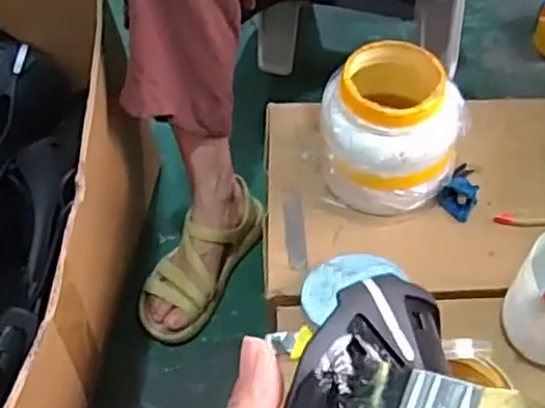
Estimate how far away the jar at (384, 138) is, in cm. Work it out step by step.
Edges: (391, 39), (391, 215)
Physical size ≈ 17.0 cm
Size in pixels = 215 − 39 = 176 px
Focal length ≈ 680 px
Distance = focal length × physical size / size in pixels = 680 × 17.0 / 176 = 65.7 cm
